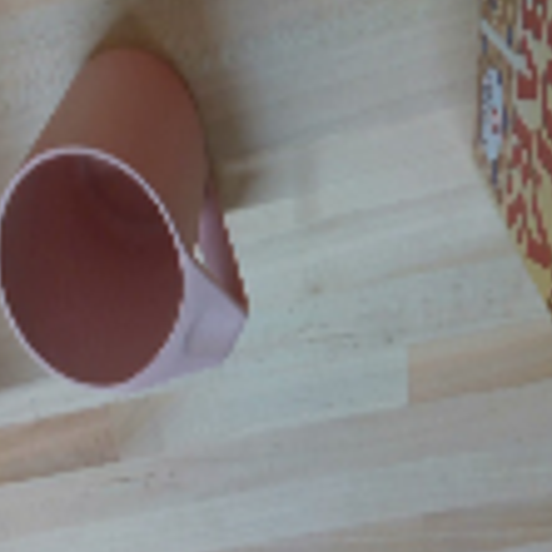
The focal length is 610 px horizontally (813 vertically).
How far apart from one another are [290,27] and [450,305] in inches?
6.33

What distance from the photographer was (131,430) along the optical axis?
1.376ft

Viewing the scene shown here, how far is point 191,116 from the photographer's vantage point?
32.5 centimetres

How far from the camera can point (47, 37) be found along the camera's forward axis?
1.076 feet

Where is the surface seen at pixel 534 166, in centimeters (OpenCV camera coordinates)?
(10.7, -3.4, 25.6)

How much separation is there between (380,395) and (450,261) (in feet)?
0.271

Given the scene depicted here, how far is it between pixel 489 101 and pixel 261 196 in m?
0.129

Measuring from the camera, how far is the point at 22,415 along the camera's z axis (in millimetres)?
416

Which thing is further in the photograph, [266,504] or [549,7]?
[266,504]

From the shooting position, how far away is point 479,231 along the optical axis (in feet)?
1.195

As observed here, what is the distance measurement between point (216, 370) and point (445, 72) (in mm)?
196

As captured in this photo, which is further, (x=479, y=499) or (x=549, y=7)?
(x=479, y=499)

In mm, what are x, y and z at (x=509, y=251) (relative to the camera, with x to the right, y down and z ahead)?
(140, -11, 370)

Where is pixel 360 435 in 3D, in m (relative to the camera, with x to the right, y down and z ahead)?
(0.058, 0.081, 0.417)

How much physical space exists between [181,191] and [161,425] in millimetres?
177

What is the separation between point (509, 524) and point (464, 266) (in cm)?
16.5

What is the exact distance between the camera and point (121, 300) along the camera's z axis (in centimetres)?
31.8

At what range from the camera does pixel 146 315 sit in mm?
311

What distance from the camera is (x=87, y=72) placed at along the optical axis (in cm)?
31.3

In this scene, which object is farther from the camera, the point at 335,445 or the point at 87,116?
the point at 335,445

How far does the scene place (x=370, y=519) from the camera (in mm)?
444
